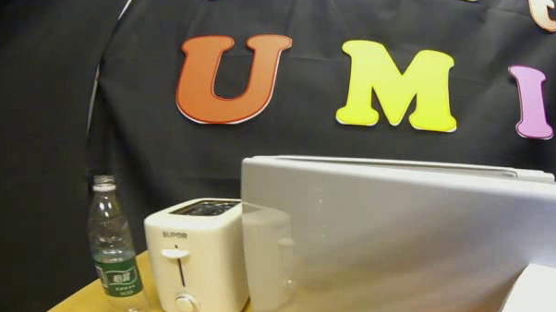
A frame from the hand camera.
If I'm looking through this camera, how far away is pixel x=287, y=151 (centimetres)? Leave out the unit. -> 75.2
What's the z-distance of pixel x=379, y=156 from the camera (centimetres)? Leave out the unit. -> 72.8
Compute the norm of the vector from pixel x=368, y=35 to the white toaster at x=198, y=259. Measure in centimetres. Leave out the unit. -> 76.9
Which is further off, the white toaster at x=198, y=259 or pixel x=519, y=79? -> pixel x=519, y=79
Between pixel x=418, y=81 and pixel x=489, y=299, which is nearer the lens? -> pixel x=489, y=299
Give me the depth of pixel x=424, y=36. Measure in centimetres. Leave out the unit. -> 75.3
